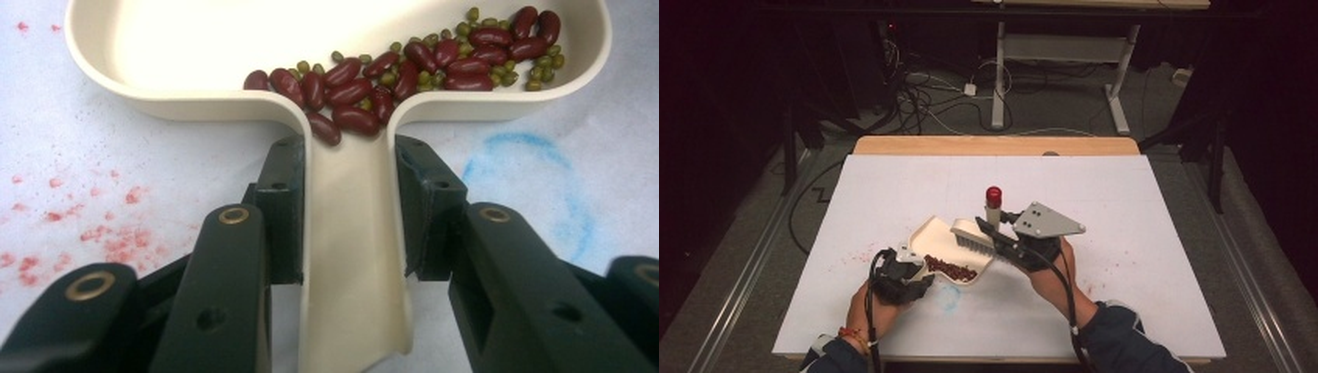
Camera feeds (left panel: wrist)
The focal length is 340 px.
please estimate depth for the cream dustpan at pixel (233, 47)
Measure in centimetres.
Approximately 11.6 cm

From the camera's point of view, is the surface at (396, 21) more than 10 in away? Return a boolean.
False

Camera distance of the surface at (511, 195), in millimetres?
Approximately 113 mm

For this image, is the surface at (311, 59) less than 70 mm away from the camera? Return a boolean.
False

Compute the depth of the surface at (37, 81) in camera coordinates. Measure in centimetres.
Approximately 12.0 cm

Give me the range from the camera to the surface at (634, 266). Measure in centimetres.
Approximately 5.0 cm

